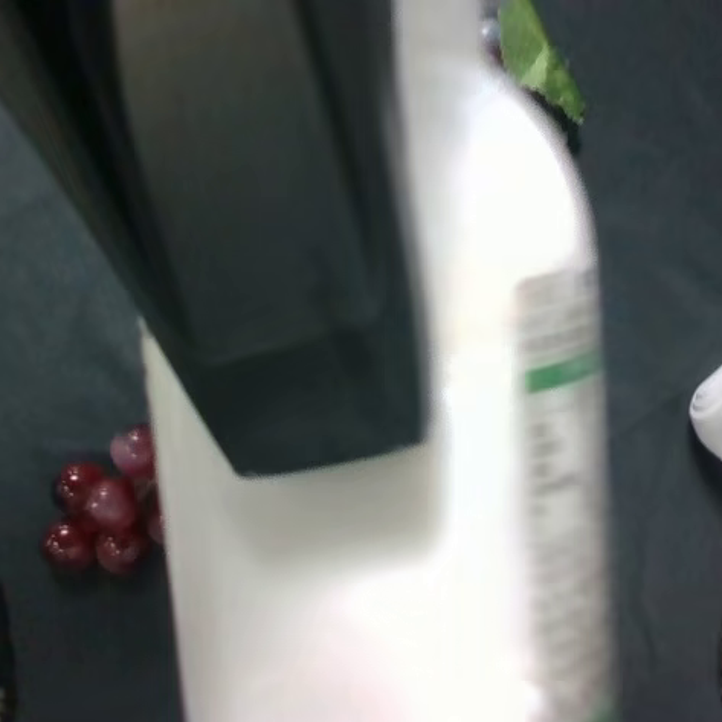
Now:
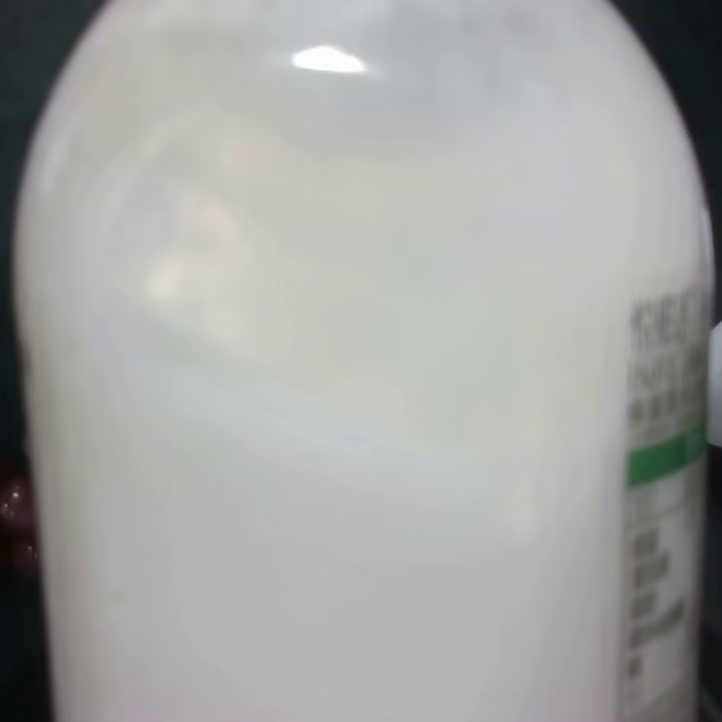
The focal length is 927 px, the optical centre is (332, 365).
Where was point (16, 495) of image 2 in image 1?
[104, 494]
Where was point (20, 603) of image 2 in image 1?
[103, 594]
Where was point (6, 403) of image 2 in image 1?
[92, 416]
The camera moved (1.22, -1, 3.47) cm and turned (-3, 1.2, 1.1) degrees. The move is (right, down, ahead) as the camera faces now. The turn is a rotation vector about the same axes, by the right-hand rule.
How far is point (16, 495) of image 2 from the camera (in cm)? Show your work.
Match in image 1: (104, 494)
Lens distortion: small
Corrected for the turn = (104, 494) rotated by (3, -1.2, -1.1) degrees = (87, 450)
Disparity in x = 87 - 16 = 71 px
Pixels from centre = 87 - 332 = -245 px
Depth = (focal length * move right - pixels from centre * move ahead) / disparity = (927 * 1.22 - (-245) * 3.47) / 71 = (1130.94 - (-850.15)) / 71 = 1981.09 / 71 = 27.9 cm
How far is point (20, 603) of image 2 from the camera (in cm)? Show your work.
Match in image 1: (103, 594)
Lens distortion: small
Corrected for the turn = (103, 594) rotated by (3, -1.2, -1.1) degrees = (89, 549)
Disparity in x = 89 - 20 = 69 px
Pixels from centre = 89 - 332 = -243 px
Depth = (focal length * move right - pixels from centre * move ahead) / disparity = (927 * 1.22 - (-243) * 3.47) / 69 = (1130.94 - (-843.21)) / 69 = 1974.15 / 69 = 28.6 cm
